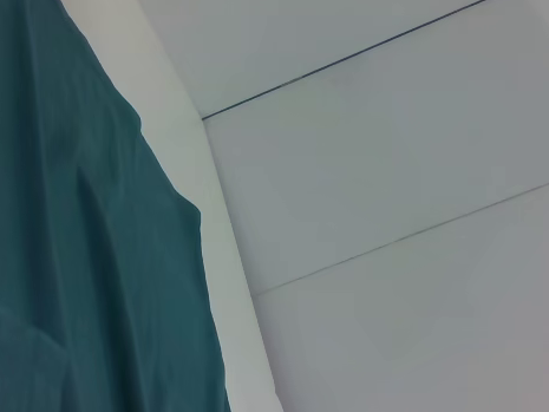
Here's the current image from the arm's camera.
What's the z-distance of point (161,102) from the camera? 98.3 cm.
Can you tell how far point (352,371) is from the camera? 103.5 cm.
Depth of point (466,301) from the viewer? 103.9 cm.
how far away is point (398,176) from the camera in this shot 117.6 cm.
